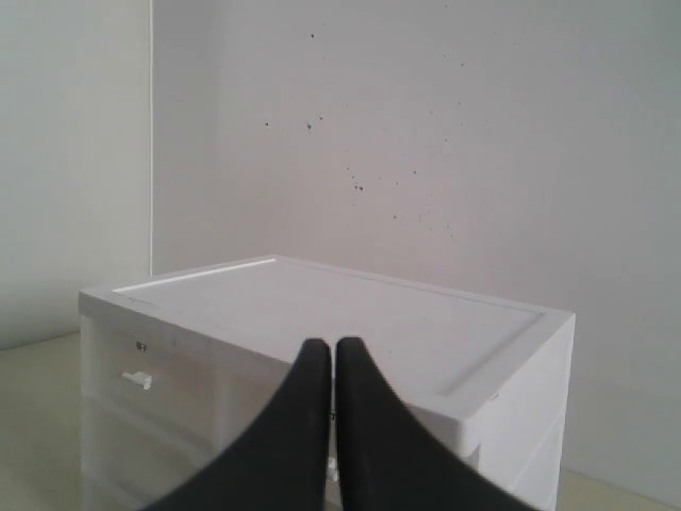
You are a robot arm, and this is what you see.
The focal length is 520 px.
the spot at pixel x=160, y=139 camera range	101.1 cm
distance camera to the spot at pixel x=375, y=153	73.5 cm
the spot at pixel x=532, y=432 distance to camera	37.4 cm
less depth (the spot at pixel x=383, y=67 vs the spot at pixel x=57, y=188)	The spot at pixel x=383, y=67
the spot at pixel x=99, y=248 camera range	96.8 cm
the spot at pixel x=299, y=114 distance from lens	80.7 cm
